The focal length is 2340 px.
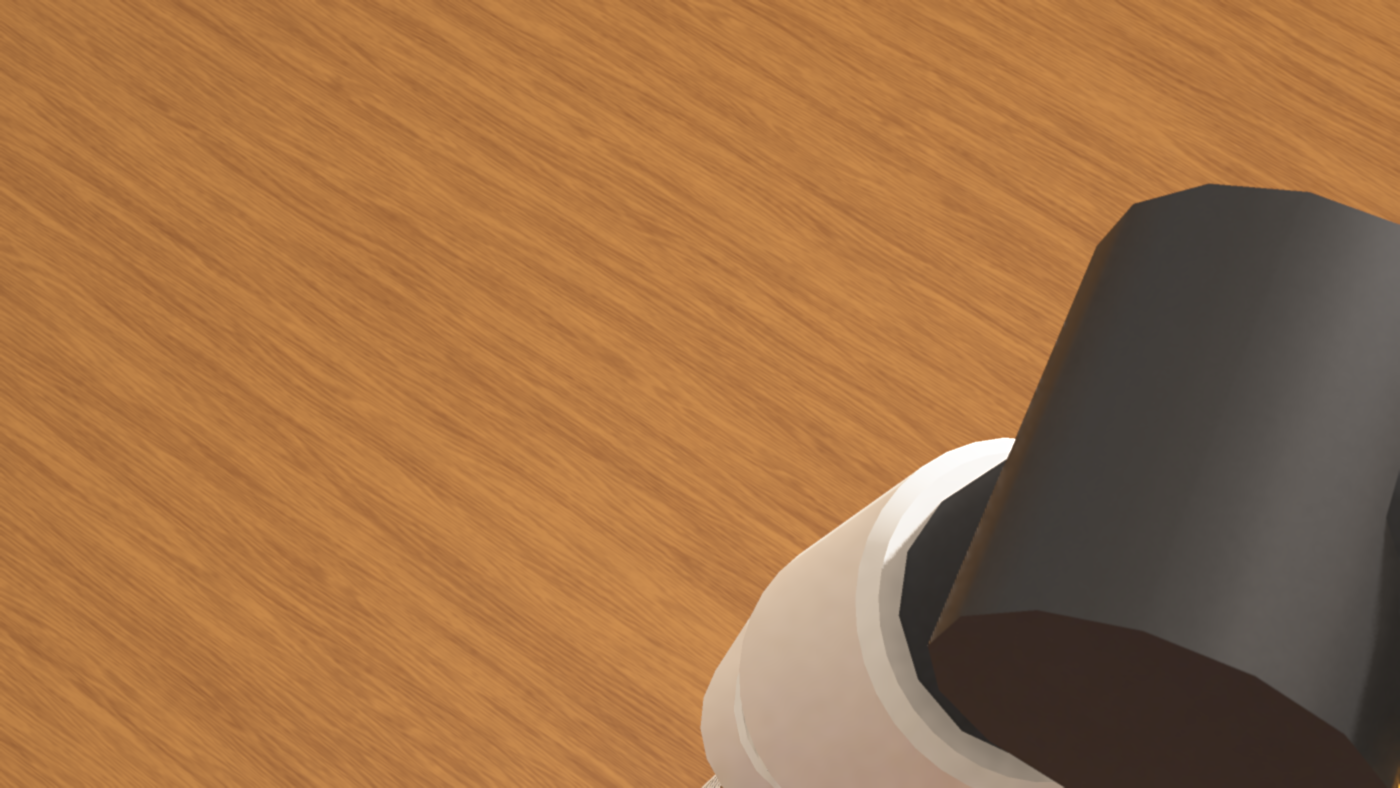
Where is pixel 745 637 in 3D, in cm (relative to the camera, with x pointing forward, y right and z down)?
(45.5, 0.9, 4.7)

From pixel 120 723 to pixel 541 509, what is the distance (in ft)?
1.110

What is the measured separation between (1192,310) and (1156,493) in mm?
29

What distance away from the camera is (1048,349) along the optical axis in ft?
5.921

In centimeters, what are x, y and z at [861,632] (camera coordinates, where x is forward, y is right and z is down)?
(38.5, 2.7, 3.9)

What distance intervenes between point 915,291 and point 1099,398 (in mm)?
1524

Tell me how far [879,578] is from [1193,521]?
0.100 m

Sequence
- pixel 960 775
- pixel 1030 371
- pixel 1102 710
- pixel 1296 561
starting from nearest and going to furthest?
pixel 1296 561 → pixel 1102 710 → pixel 960 775 → pixel 1030 371

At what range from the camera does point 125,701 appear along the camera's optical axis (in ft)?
5.482

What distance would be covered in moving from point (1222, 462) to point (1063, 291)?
155.1 cm

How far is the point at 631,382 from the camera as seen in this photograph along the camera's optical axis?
1791 mm

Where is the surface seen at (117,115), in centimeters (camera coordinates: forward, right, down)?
(190.2, -47.3, -22.6)

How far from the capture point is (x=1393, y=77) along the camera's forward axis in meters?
1.923

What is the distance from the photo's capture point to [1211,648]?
28.4cm

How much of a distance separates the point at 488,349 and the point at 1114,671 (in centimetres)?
152.2

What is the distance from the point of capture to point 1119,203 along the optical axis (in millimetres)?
1866

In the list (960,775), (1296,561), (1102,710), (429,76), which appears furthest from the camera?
(429,76)

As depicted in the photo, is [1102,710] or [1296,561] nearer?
[1296,561]

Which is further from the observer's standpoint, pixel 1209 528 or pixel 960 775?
pixel 960 775

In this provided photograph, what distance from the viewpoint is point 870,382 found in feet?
5.876

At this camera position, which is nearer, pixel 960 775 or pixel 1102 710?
pixel 1102 710

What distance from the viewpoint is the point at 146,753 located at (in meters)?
1.653

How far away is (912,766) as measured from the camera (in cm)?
39.1
